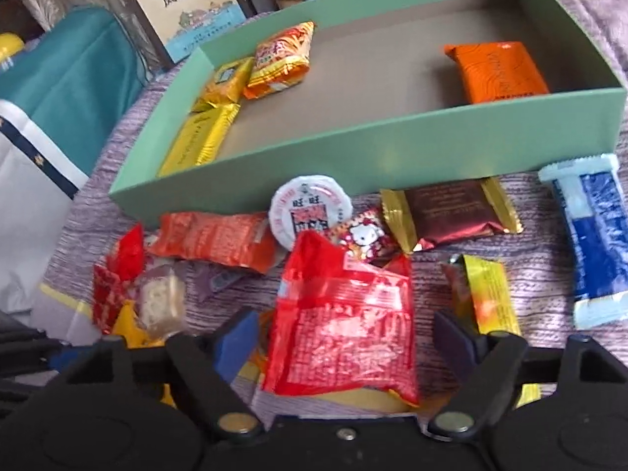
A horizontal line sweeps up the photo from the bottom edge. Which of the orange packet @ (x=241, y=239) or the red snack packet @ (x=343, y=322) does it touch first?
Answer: the red snack packet
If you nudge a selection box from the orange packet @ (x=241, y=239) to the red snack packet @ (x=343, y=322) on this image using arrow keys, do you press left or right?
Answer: right
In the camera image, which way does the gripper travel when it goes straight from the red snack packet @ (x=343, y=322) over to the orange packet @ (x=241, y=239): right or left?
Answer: left
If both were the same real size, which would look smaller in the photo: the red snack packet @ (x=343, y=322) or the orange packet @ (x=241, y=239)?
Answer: the orange packet
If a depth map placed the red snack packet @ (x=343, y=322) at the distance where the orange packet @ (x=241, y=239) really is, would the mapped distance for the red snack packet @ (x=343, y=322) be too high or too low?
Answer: too high
